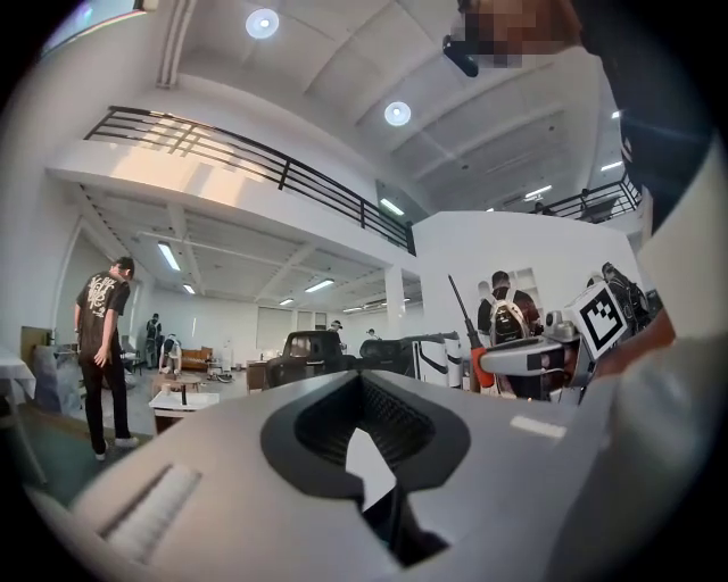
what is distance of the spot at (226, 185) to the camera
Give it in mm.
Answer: I'd estimate 1418 millimeters.
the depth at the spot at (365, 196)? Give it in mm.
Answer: 3560 millimeters.
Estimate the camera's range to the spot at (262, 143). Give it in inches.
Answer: It's 81.7 inches away.
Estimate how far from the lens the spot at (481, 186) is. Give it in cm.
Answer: About 481.8 centimeters.
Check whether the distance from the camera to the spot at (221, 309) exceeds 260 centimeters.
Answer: yes
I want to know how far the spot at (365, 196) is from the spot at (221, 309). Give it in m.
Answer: Approximately 5.504 meters.
